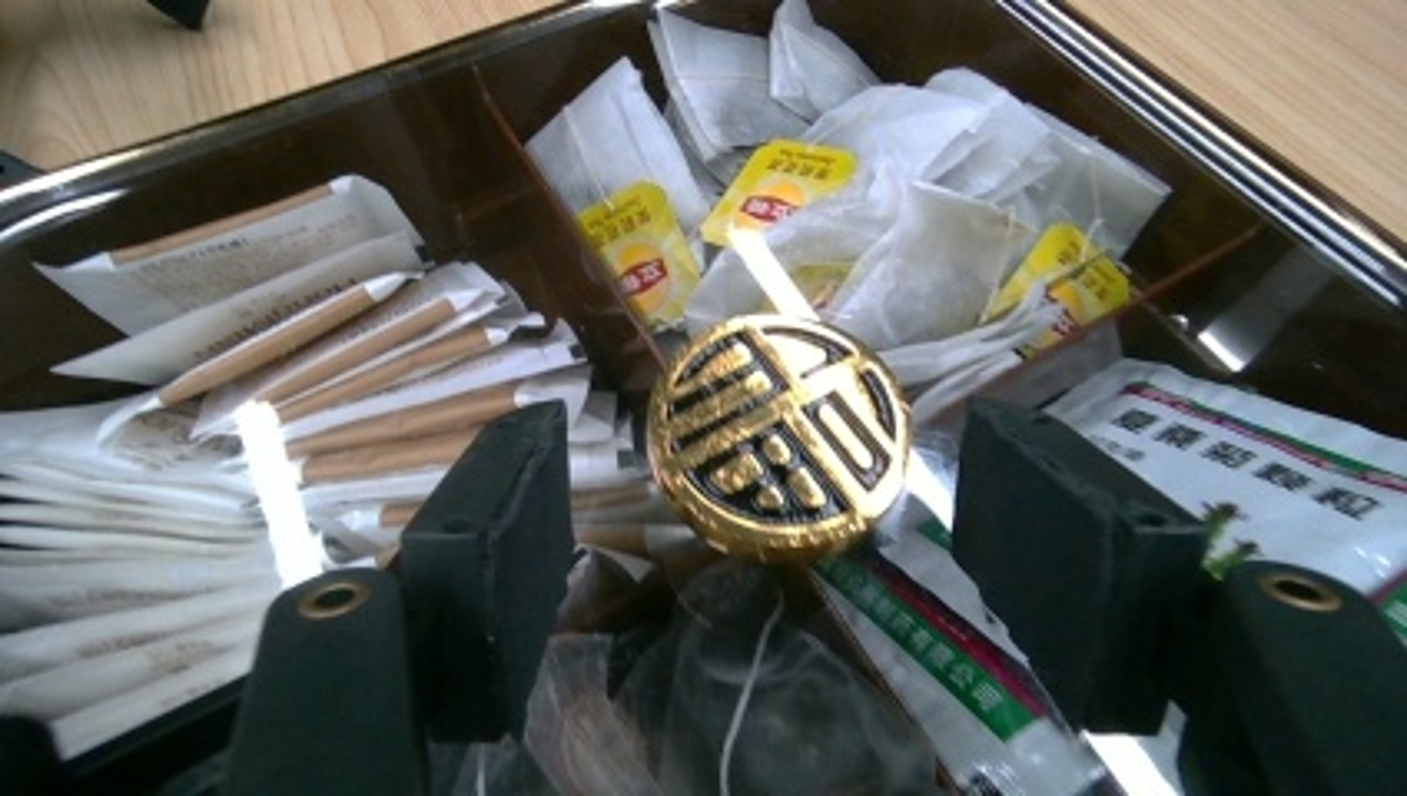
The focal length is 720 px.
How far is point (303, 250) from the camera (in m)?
0.154
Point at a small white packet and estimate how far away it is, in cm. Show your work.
Location: (144, 283)
Edge pixels: (219, 220), (239, 290)
Apparent span = √((239 - 219)² + (290 - 220)²) = 73 px
Physical span ≈ 1.5 cm
Depth = focal length × physical span / apparent span = 720 × 1.5 / 73 = 14.8 cm
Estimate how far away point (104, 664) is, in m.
0.105
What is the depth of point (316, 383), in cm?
14.8
